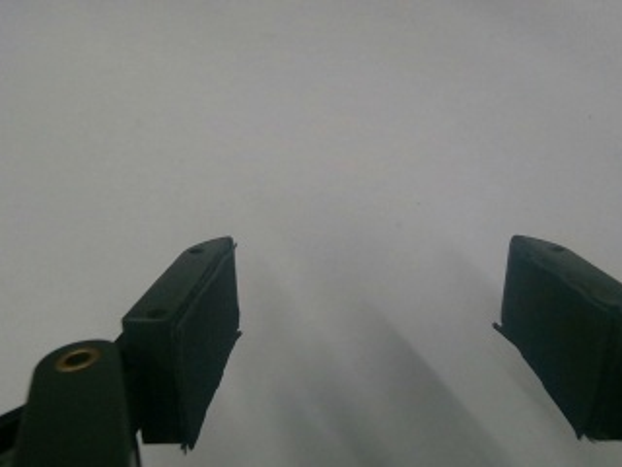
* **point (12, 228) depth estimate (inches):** 6.2
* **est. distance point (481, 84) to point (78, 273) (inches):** 7.5
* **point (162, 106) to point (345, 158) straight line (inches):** 3.5
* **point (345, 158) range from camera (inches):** 6.8
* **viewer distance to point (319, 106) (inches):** 7.6
